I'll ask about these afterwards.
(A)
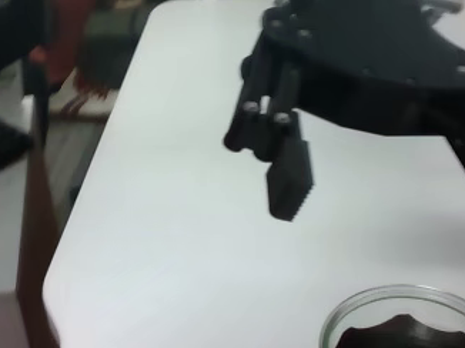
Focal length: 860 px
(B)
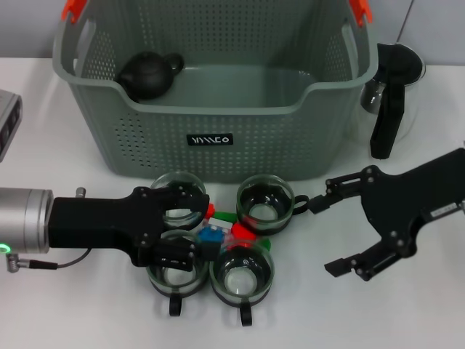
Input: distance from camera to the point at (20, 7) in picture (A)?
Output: 91.2 cm
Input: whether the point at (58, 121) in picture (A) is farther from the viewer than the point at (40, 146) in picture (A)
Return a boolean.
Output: true
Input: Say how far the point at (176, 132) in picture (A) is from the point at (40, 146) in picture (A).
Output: 46.7 cm
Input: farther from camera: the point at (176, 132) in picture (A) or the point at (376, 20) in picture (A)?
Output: the point at (176, 132) in picture (A)
